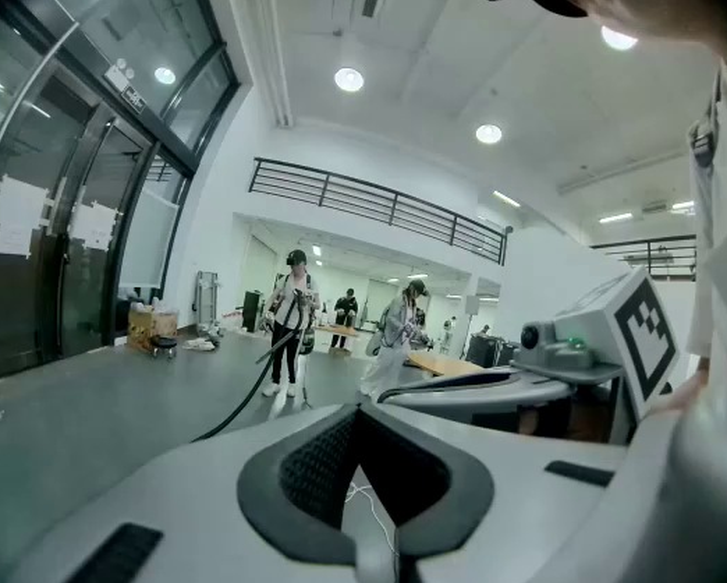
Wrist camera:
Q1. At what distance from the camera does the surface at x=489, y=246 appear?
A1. around 522.5 cm

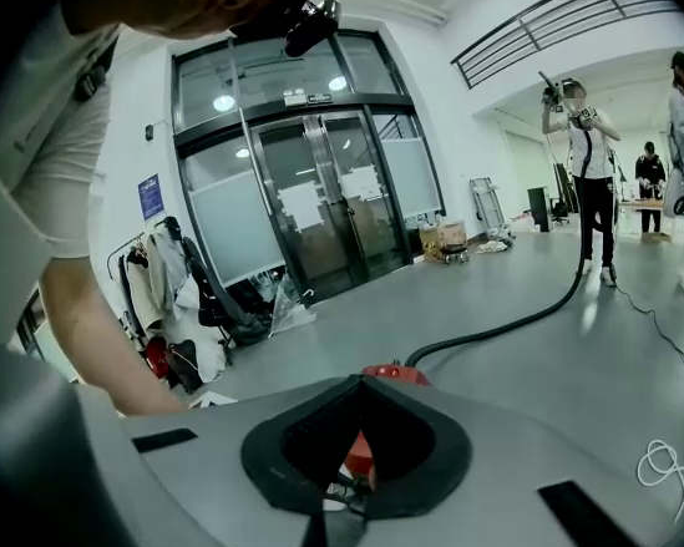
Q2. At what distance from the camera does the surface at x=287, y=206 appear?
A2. around 230.1 cm

